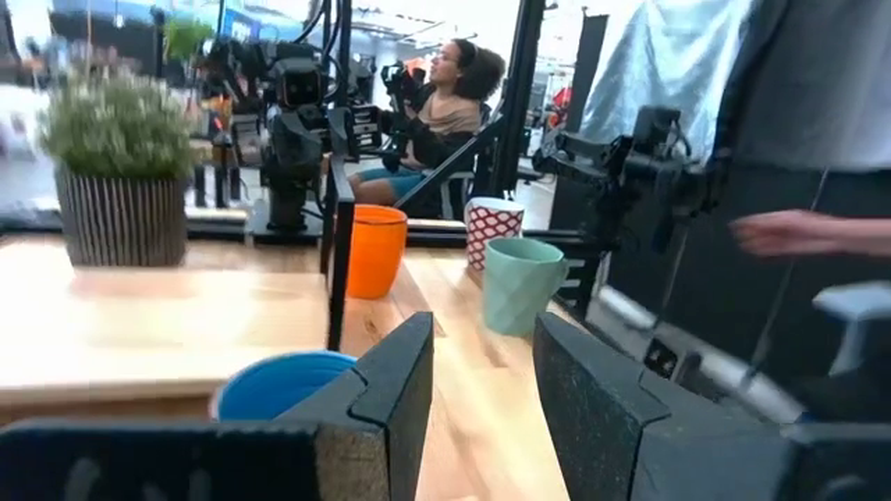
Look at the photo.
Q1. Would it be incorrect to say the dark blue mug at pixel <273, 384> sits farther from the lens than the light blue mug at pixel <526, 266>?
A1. Yes

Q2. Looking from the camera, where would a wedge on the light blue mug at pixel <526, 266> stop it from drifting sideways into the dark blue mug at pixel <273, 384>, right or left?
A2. Left

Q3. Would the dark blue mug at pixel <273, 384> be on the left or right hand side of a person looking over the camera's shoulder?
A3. Left

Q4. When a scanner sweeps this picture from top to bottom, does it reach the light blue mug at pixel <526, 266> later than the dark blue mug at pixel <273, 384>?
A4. No

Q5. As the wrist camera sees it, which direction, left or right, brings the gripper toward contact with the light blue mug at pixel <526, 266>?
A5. Right

